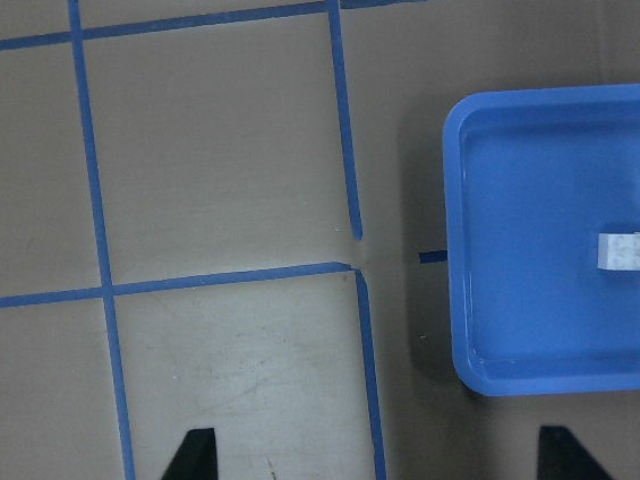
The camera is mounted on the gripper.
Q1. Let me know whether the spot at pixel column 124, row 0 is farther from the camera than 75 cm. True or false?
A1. false

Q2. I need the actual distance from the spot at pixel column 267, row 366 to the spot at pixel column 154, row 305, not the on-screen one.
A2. 12.3 cm

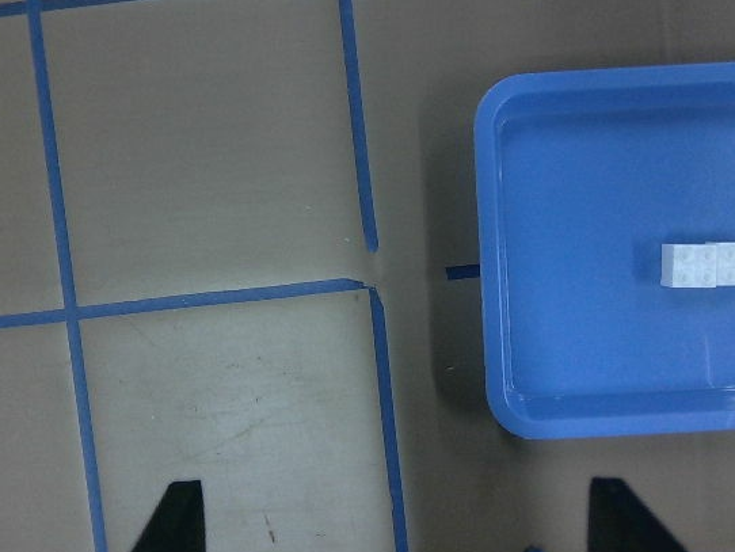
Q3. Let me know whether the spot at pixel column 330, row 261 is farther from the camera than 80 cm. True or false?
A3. false

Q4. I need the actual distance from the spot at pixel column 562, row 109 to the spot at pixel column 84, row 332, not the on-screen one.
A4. 41.1 cm

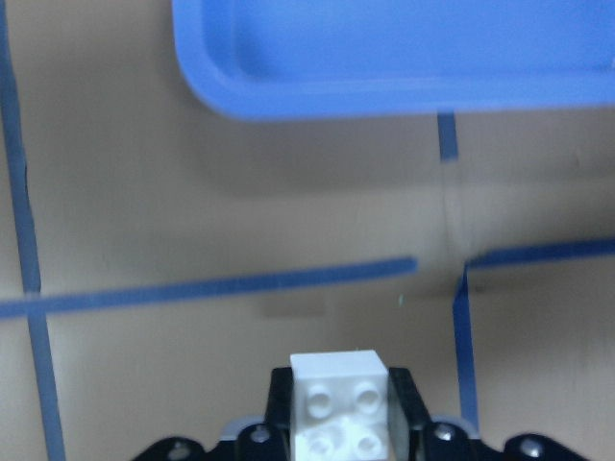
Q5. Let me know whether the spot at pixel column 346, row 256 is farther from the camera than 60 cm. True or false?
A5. false

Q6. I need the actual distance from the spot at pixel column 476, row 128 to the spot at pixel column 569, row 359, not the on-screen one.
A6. 14.8 cm

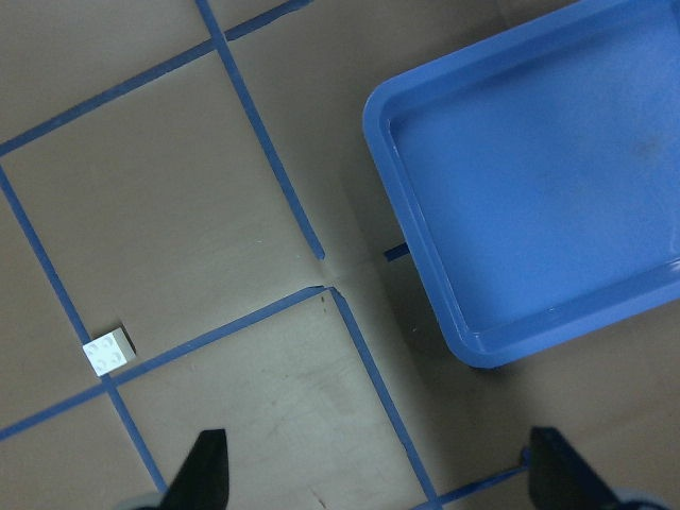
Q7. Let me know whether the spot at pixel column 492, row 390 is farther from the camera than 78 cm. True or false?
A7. false

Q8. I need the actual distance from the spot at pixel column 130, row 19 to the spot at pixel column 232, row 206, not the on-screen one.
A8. 19.0 cm

